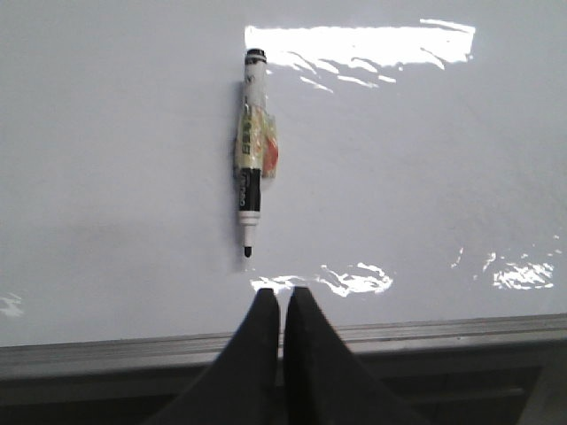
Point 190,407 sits 6.4 cm from the camera.
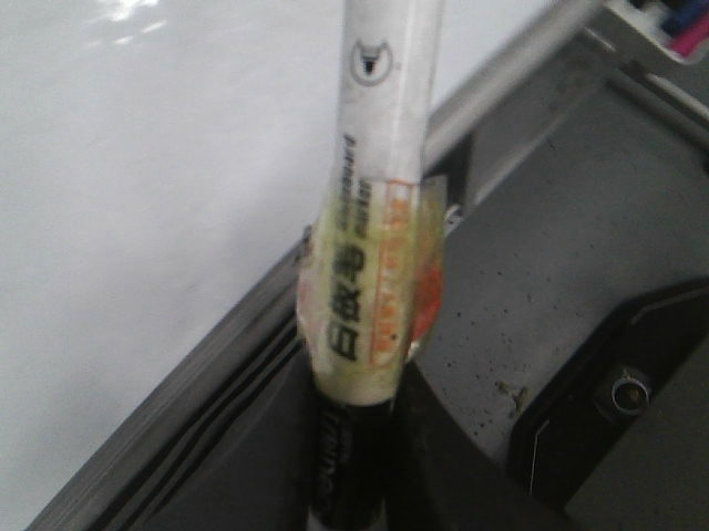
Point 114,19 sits 15.8 cm from the camera.
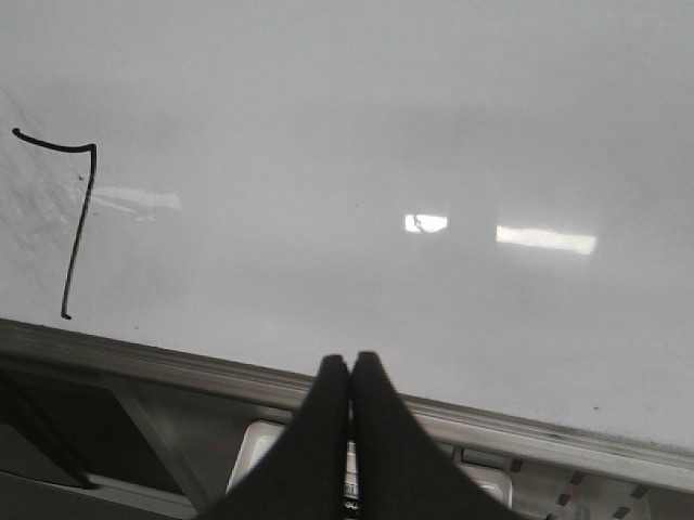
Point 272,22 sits 26.0 cm from the camera.
